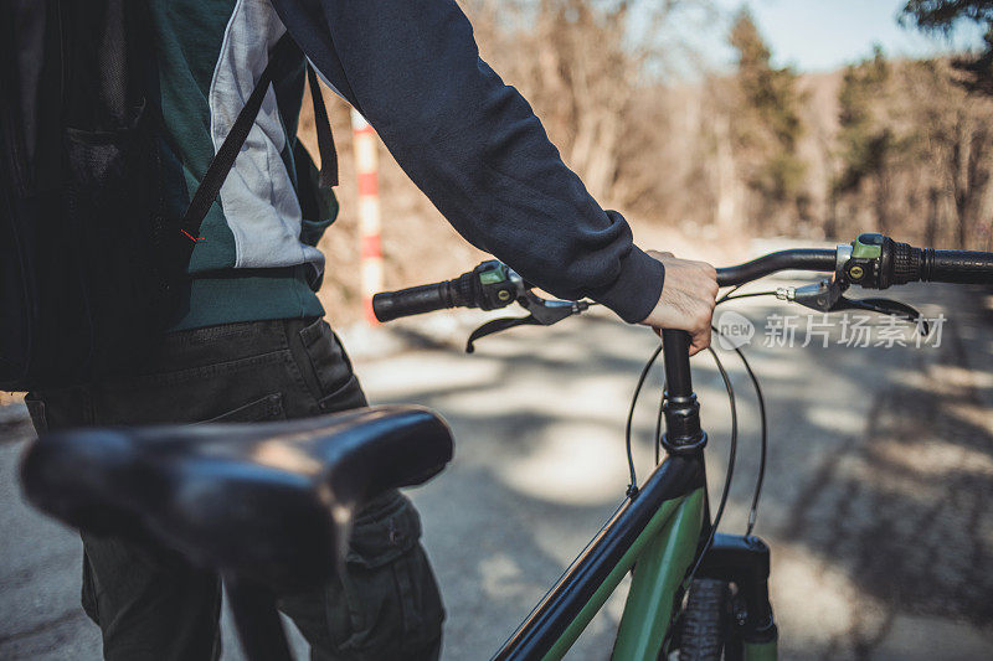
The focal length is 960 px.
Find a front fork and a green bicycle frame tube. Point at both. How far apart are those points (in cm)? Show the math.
Front fork: pixel (724, 548), depth ≈ 105.7 cm
Green bicycle frame tube: pixel (664, 568), depth ≈ 96.2 cm
Offset across the image ≈ 8.2 cm
Depth offset = 105.7 - 96.2 = 9.5 cm
Distance = √(offset across the image² + depth offset²) = √(8.2² + 9.5²) = 12.5 cm
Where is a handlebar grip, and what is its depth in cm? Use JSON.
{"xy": [412, 300], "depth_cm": 105.4}
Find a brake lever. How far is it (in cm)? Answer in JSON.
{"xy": [839, 301], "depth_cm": 95.8}
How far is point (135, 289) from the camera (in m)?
0.822
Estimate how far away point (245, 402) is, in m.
0.901
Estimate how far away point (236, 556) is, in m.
0.505
